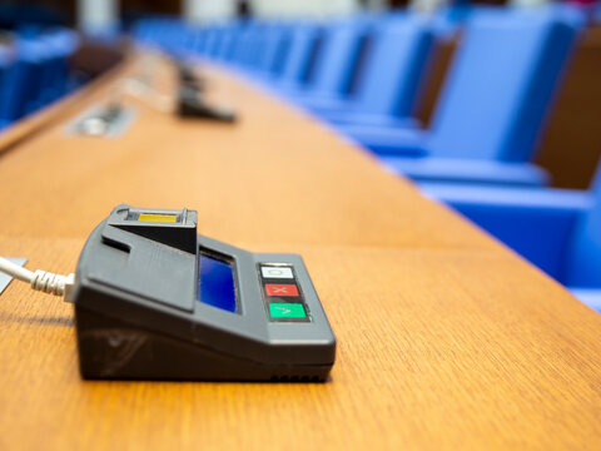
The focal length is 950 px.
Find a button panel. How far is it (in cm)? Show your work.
Position in the image: (282, 293)
Edges: (267, 263), (296, 321)
Apparent size = sqrt((296 - 267)**2 + (321 - 263)**2) = 65 px
Actual size ~ 4.4 cm
Depth = focal length * actual size / apparent size = 950 * 4.4 / 65 = 64.3 cm
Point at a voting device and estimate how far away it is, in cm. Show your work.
Position in the image: (193, 306)
Edges: (75, 278), (333, 338)
Apparent size = sqrt((333 - 75)**2 + (338 - 278)**2) = 265 px
Actual size ~ 16.1 cm
Depth = focal length * actual size / apparent size = 950 * 16.1 / 265 = 57.7 cm
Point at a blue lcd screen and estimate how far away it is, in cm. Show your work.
Position in the image: (217, 283)
Edges: (204, 253), (228, 311)
Apparent size = sqrt((228 - 204)**2 + (311 - 253)**2) = 63 px
Actual size ~ 4.1 cm
Depth = focal length * actual size / apparent size = 950 * 4.1 / 63 = 61.8 cm
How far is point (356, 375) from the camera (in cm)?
59.6
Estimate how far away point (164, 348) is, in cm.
56.0
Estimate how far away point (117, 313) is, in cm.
54.8
